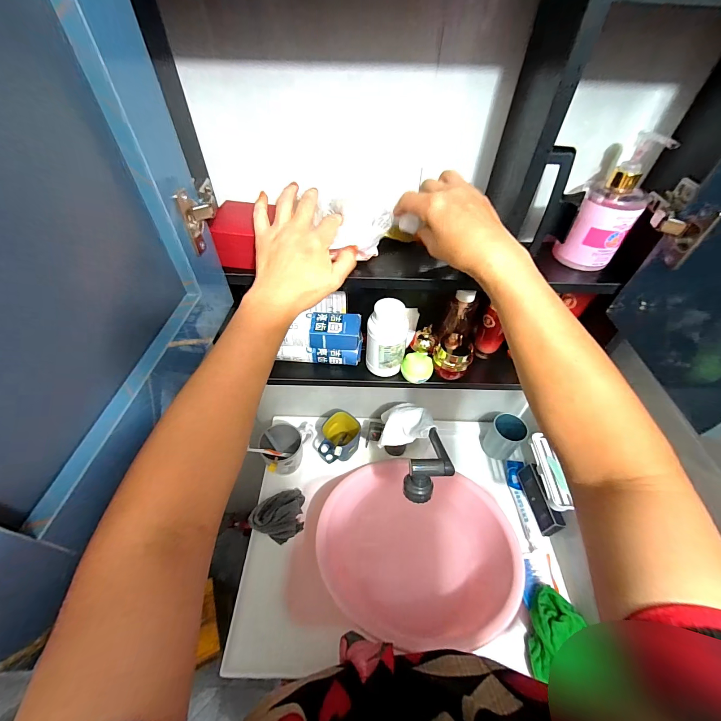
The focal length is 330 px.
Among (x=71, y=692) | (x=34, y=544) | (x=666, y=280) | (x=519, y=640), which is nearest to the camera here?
(x=71, y=692)

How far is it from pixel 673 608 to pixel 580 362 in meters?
0.168

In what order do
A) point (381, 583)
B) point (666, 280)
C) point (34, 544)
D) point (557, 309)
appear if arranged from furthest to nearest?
point (381, 583), point (666, 280), point (557, 309), point (34, 544)

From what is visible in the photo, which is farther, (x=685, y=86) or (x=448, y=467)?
(x=448, y=467)

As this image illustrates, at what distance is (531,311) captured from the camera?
291 millimetres

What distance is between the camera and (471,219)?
0.310m

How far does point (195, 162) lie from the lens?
382mm

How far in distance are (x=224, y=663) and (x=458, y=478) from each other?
0.532m

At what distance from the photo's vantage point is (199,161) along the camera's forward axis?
0.388 metres

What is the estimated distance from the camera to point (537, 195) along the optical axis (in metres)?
0.428

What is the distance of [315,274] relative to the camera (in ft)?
1.111

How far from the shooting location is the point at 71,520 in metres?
0.212

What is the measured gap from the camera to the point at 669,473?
9.62 inches

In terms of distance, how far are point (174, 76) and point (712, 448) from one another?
70.5 cm

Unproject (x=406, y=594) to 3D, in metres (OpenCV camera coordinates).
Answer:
(0.091, 0.467, 0.654)

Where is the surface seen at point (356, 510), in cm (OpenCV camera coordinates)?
(-0.9, 32.8, 71.5)

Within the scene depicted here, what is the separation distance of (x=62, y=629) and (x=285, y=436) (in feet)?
1.995

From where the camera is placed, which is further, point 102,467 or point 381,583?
point 381,583

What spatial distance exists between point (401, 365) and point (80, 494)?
15.85 inches

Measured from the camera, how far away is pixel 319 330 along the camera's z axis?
495 mm

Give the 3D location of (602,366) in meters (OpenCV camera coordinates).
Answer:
(0.208, 0.005, 0.280)

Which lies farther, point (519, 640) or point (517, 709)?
point (519, 640)

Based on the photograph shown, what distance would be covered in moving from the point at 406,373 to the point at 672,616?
36.9 cm
